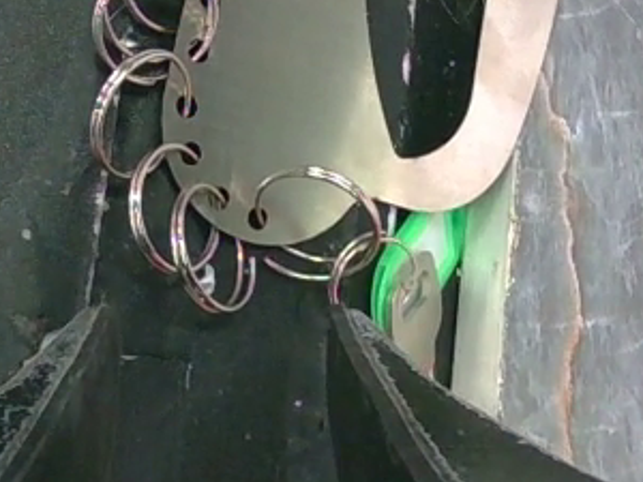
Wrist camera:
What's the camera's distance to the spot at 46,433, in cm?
9.3 centimeters
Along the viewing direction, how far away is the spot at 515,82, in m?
0.200 meters
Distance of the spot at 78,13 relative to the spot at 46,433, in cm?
8.9 centimeters
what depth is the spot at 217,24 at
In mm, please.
165 millimeters
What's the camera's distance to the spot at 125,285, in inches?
6.2 inches
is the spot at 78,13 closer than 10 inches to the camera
Yes
